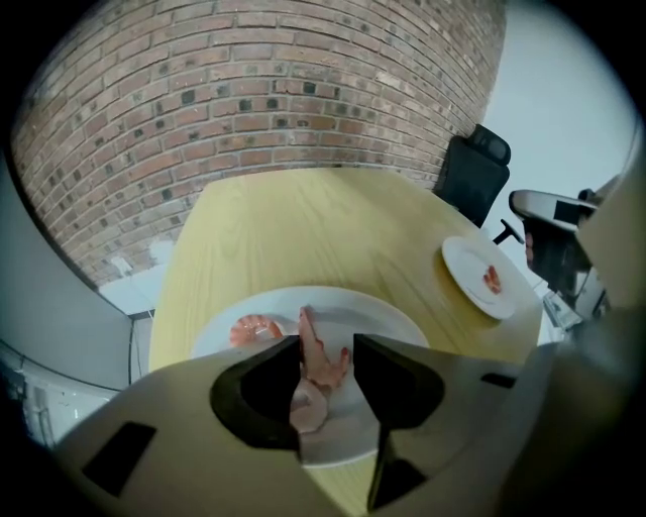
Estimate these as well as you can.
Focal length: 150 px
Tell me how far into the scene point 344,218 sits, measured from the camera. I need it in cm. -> 23.3
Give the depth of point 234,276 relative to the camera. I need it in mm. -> 147
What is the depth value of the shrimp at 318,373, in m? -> 0.090
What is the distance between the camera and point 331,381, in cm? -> 8.8
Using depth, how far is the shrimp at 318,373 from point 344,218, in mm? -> 205
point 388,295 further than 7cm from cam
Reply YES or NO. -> YES
